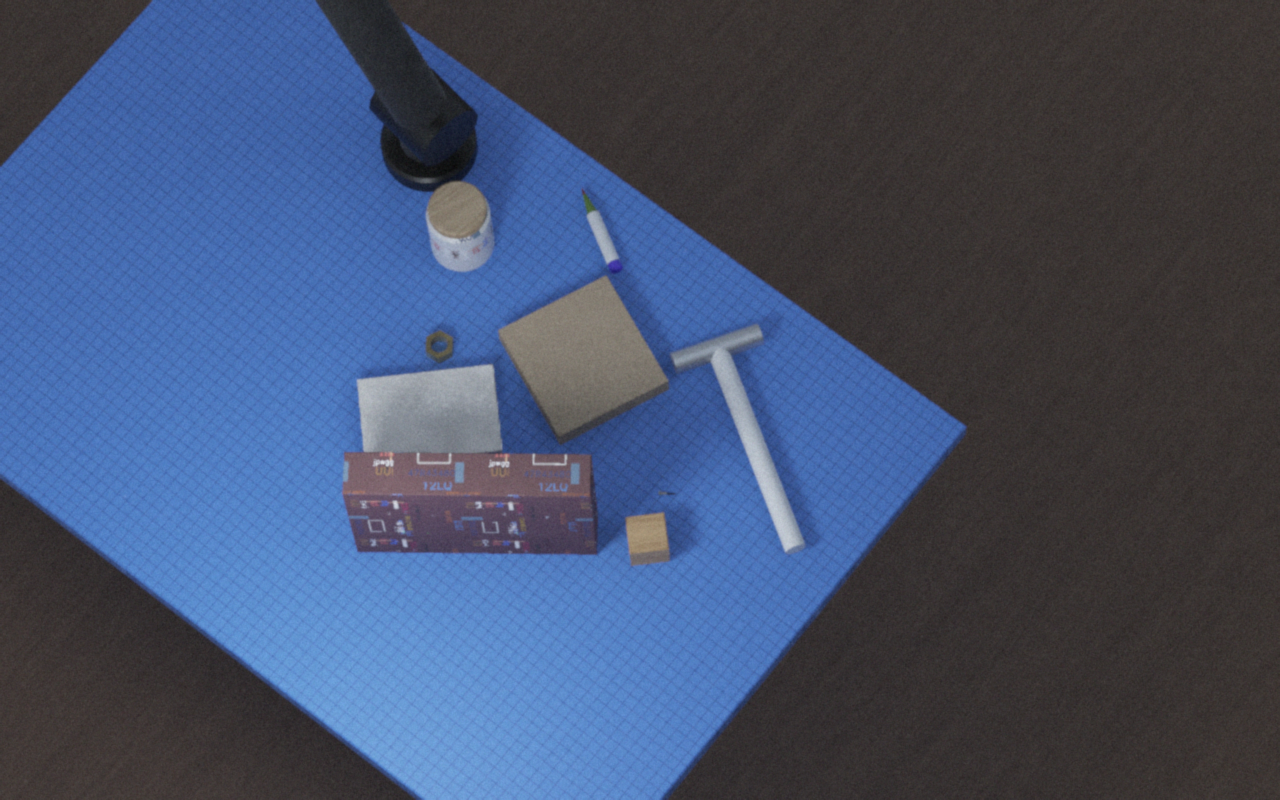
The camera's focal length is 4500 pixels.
### Which sits closer to the camera, the spot at pixel (567, 128) or the block located at (647, 539), in this frame? Use a full sentence.
Depth-wise, of the spot at pixel (567, 128) and the block located at (647, 539), the nearer is the block located at (647, 539).

### I'm wondering how far the spot at pixel (528, 582) is from the spot at pixel (554, 318). Use a full sentence.
The 3D distance between the spot at pixel (554, 318) and the spot at pixel (528, 582) comes to 0.32 m.

### Give me the depth of the hammer located at (745, 420). Use a full sentence.
The depth of the hammer located at (745, 420) is 5.32 m.

### For the log: distance between the spot at pixel (567, 128) and the hammer located at (745, 420)? Use a full sentence.
The real-world distance between the spot at pixel (567, 128) and the hammer located at (745, 420) is approximately 0.98 m.

### How far off is the block located at (647, 539) from the box located at (583, 360)? Use a full sentence.
The real-world distance between the box located at (583, 360) and the block located at (647, 539) is approximately 0.24 m.

### Estimate the true distance between the nut located at (438, 338) and the spot at pixel (776, 246). Use a full sentence.
The real-world distance between the nut located at (438, 338) and the spot at pixel (776, 246) is approximately 0.86 m.

### If I'm looking through this camera, how far away is the spot at pixel (554, 318)? Use a full sentence.
Seen from the camera, the spot at pixel (554, 318) lies at a depth of 5.37 m.

### Check whether the distance from the camera to the box located at (583, 360) exceeds 10 m.
nope

